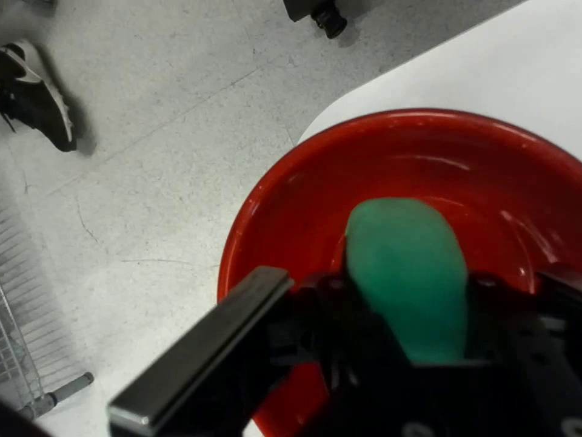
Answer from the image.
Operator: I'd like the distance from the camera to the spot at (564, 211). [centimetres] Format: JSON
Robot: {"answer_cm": 15.2}
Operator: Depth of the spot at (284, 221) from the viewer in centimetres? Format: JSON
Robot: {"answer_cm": 20.4}
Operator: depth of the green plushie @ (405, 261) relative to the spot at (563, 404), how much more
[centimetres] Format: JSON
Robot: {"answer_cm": 6.5}
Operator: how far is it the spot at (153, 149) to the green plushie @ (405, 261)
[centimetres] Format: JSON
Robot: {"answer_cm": 76.9}
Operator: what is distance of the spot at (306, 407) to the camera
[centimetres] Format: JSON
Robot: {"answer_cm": 19.4}
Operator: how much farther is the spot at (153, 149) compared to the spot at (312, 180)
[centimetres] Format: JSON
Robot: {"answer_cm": 64.6}
